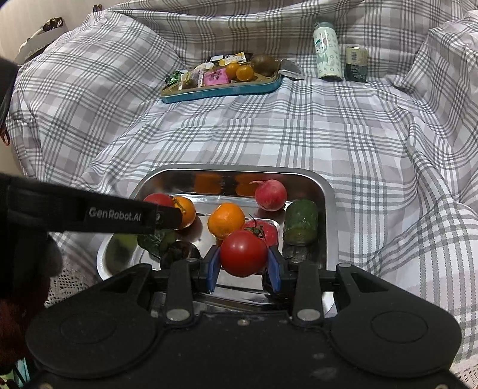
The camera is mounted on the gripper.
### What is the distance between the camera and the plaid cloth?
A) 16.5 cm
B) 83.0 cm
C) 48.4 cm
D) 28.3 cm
D)

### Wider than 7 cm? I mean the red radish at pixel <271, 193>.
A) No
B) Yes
A)

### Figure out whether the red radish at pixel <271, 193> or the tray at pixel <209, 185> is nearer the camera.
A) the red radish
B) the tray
A)

